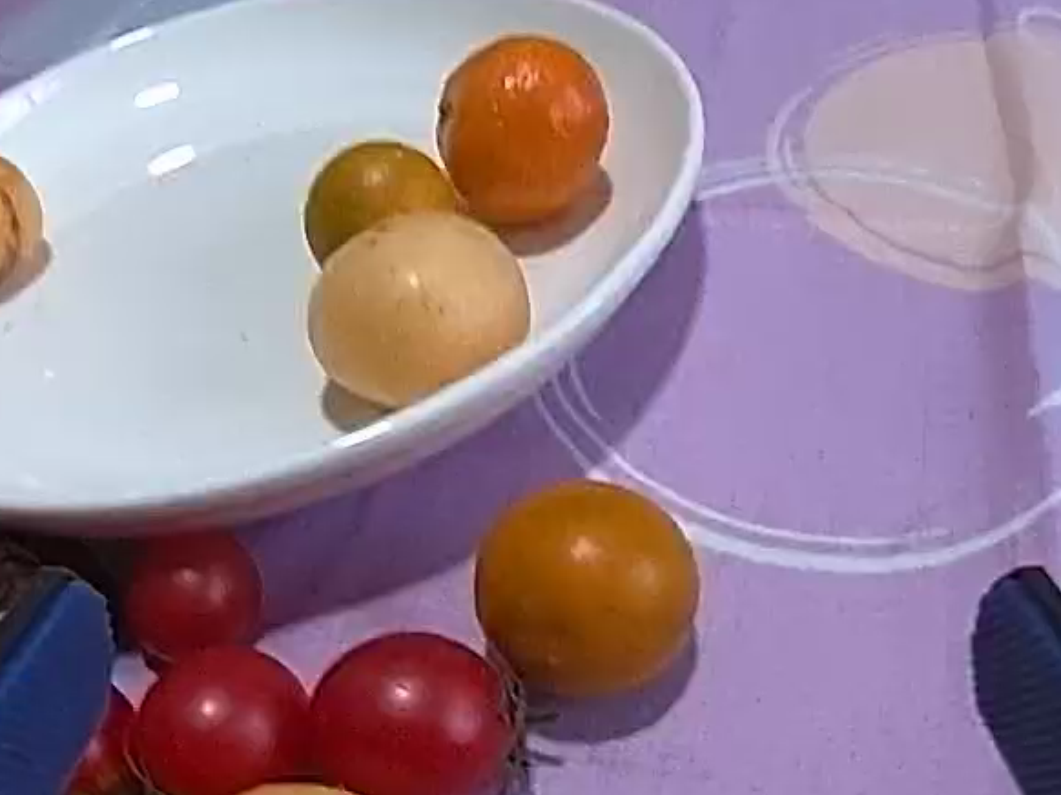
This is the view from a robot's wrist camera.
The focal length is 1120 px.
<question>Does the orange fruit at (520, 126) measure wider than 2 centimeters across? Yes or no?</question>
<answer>yes</answer>
